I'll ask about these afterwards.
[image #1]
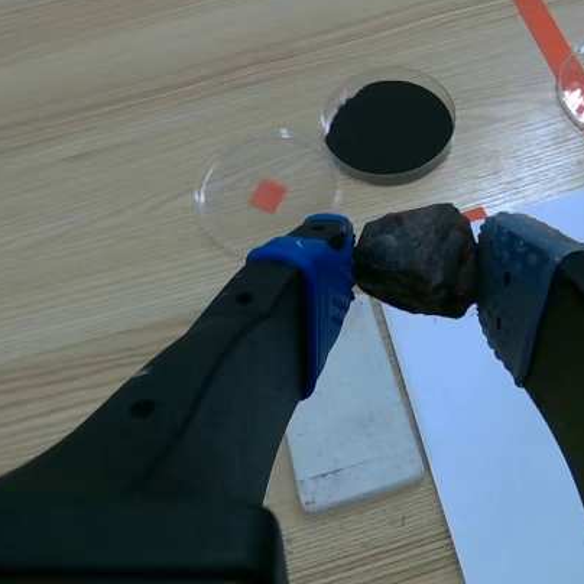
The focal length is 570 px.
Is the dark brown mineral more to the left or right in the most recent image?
right
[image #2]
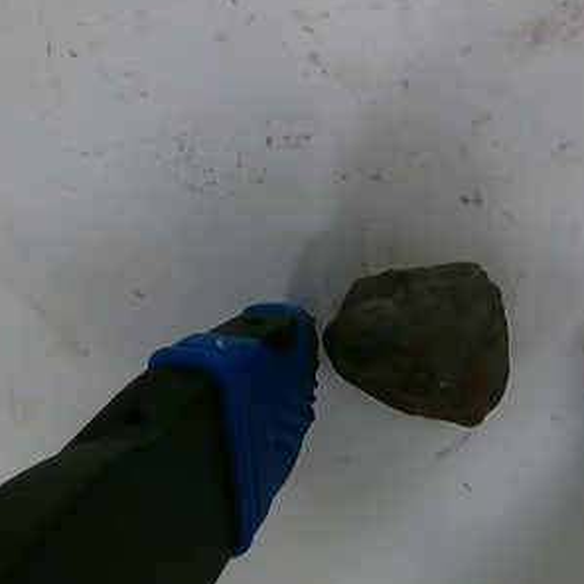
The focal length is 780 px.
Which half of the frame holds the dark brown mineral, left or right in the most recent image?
right
